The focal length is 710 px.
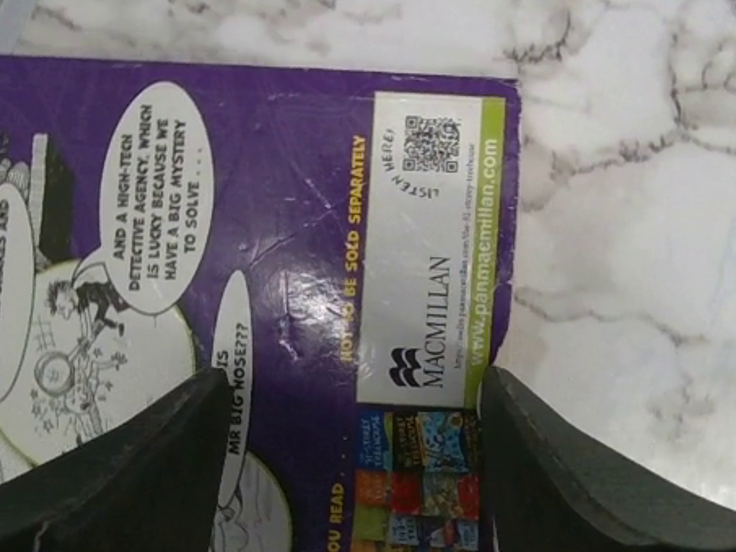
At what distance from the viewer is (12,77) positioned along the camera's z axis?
0.160m

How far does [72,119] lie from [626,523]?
141 millimetres

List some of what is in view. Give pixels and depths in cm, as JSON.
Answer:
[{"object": "purple paperback book", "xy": [98, 222], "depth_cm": 15.6}]

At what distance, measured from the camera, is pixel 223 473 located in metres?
0.148

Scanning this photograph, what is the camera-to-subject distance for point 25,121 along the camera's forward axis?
158mm

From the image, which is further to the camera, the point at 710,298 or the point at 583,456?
the point at 710,298

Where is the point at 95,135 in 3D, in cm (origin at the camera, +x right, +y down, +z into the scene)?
(-6.0, -3.1, 15.7)

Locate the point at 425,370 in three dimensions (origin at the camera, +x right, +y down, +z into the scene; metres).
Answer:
(0.012, 0.020, 0.148)

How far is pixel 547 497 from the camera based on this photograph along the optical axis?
0.285 feet

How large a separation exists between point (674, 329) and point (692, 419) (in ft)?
0.073

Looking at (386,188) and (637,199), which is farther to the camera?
(637,199)

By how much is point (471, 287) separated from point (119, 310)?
7.6 centimetres

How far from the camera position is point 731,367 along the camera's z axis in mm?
169

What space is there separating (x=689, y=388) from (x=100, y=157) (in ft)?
0.486

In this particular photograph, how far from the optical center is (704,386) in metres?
0.169

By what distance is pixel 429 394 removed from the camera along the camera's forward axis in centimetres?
14.8

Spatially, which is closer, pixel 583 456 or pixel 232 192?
pixel 583 456

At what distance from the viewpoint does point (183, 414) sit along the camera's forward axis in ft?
0.376
